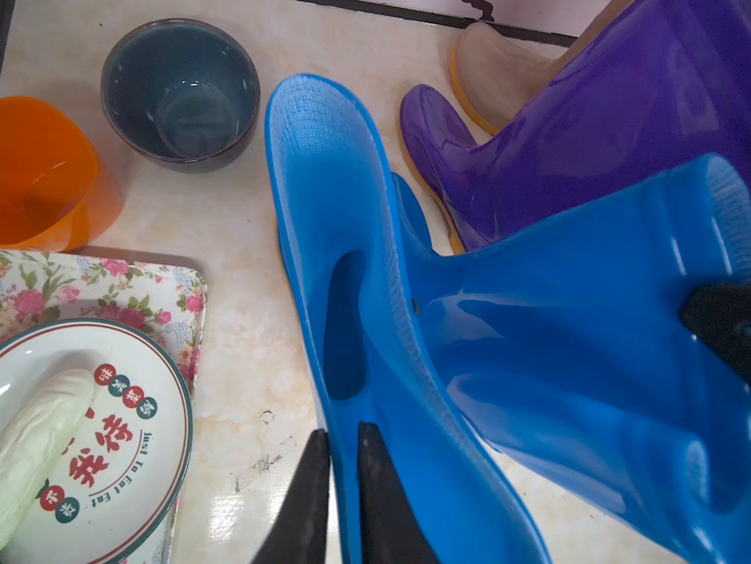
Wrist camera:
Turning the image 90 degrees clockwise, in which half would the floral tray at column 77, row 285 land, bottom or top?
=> top
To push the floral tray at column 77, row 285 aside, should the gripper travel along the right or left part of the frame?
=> left
